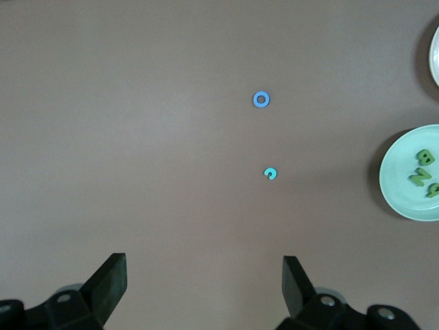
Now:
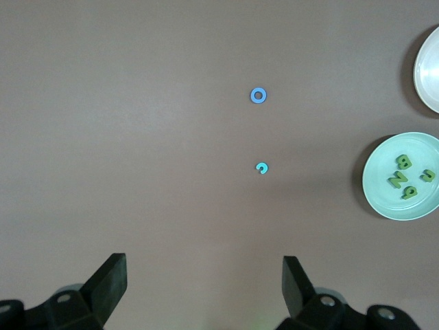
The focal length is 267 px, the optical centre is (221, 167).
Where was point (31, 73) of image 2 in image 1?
[42, 96]
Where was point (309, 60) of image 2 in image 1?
[311, 58]
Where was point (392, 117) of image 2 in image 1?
[408, 110]
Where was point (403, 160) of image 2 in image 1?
[425, 155]
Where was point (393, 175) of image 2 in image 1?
[414, 172]
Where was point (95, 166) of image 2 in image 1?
[106, 181]
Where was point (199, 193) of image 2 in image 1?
[208, 202]
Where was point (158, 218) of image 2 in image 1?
[170, 229]
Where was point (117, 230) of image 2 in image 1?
[131, 243]
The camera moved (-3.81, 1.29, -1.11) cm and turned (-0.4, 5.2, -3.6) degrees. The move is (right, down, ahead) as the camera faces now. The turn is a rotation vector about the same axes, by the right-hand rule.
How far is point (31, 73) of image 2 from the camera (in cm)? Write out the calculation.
Match in image 1: (42, 96)
Lens distortion: small
Without the rotation = (42, 96) rotated by (0.4, -5.2, 3.6) degrees = (9, 76)
Shift in x = 9 − 31 = -22 px
Pixels from centre = 9 − 221 = -212 px
Depth = (focal length × move right − pixels from centre × move ahead) / shift = (267 × (-3.81) − (-212) × (-1.11)) / (-22) = (-1017.27 − 235.32) / (-22) = -1252.59 / (-22) = 56.9 cm
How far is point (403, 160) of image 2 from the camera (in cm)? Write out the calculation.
Match in image 1: (425, 155)
Lens distortion: small
Without the rotation = (425, 155) rotated by (0.4, -5.2, 3.6) degrees = (389, 165)
Shift in x = 389 − 403 = -14 px
Pixels from centre = 389 − 221 = 168 px
Depth = (focal length × move right − pixels from centre × move ahead) / shift = (267 × (-3.81) − 168 × (-1.11)) / (-14) = (-1017.27 − (-186.48)) / (-14) = -830.79 / (-14) = 59.3 cm
